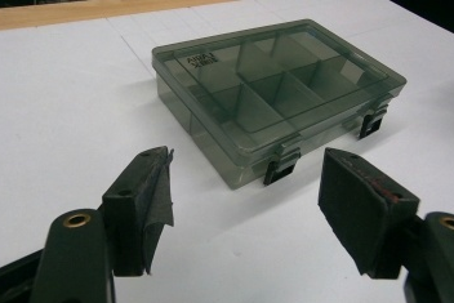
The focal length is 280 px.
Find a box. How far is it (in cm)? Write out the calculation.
Position in the image: (270, 88)
Endpoints: (179, 122), (402, 78)
Size in pixels = sqrt((402 - 179)^2 + (122 - 78)^2) = 227 px
Real size ≈ 21.2 cm
Distance = focal length * real size / size in pixels = 280 * 21.2 / 227 = 26.1 cm
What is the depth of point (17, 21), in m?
0.335
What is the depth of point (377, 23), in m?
0.483
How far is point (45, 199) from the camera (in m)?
0.184
